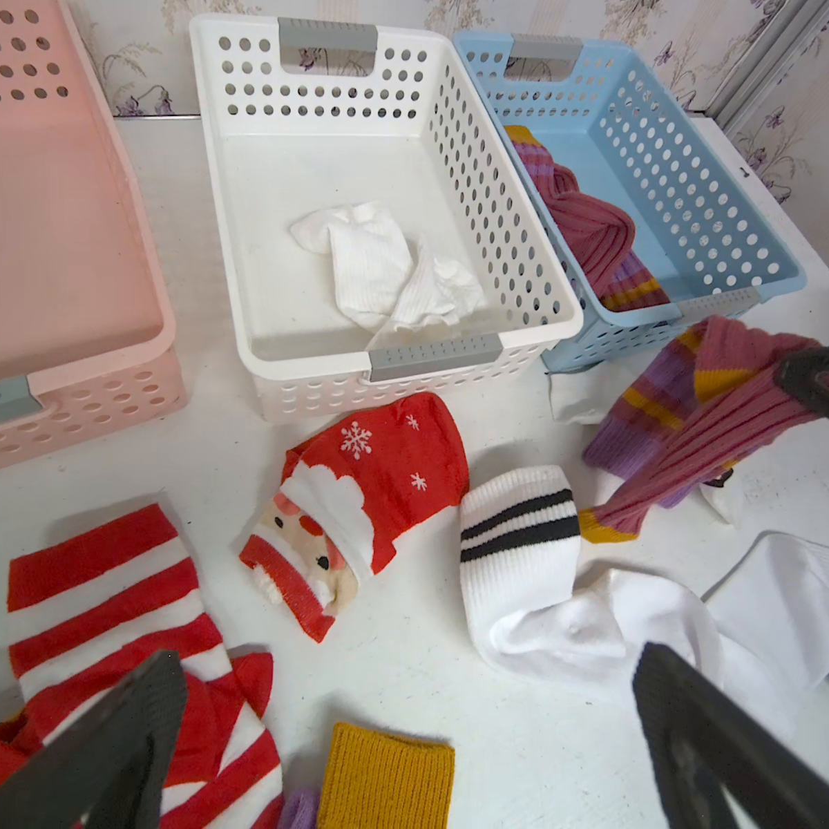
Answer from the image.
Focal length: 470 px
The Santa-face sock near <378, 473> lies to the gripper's left.
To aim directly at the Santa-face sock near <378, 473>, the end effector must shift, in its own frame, down.
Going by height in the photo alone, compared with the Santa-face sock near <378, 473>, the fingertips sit lower.
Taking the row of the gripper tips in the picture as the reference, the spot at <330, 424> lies above it.
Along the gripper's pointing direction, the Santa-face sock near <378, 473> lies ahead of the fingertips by 19 centimetres.
